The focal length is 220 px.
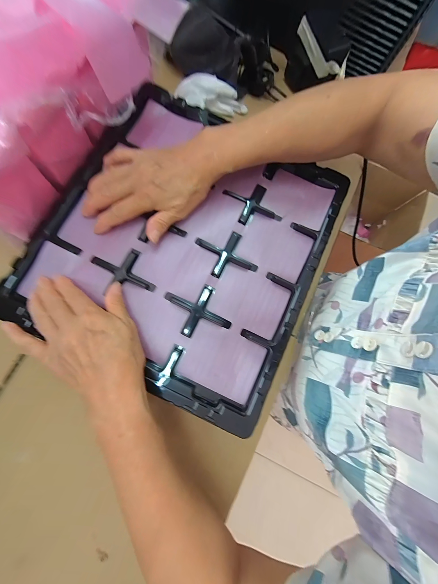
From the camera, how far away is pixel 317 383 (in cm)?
23.1

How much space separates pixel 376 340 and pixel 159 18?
0.401 m

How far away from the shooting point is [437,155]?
0.685ft

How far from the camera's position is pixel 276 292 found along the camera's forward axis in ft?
0.932

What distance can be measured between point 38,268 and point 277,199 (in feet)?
1.066

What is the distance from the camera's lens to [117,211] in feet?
0.856

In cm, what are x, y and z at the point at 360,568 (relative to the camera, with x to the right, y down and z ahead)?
(10.5, 20.4, 16.0)

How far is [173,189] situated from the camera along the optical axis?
251mm

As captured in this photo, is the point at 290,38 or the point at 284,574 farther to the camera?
the point at 290,38

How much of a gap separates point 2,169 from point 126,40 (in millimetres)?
186

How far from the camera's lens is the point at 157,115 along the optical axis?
0.315 meters

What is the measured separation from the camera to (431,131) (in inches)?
8.05

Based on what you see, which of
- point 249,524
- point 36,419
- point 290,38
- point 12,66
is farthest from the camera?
point 249,524

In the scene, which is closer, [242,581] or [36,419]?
[242,581]

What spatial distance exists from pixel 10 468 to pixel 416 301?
1.535 feet

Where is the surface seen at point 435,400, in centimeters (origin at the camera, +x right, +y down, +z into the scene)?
(14.4, 7.2, 14.3)

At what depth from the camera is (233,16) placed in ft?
1.230

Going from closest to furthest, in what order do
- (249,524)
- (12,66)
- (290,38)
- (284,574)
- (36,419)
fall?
(12,66) → (284,574) → (36,419) → (290,38) → (249,524)

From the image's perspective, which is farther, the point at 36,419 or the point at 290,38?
the point at 290,38

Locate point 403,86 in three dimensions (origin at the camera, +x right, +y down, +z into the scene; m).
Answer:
(0.189, -0.209, 0.220)

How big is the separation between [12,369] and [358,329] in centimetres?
42.2

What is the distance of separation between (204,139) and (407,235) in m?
0.732

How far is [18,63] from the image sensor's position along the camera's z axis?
17.7cm
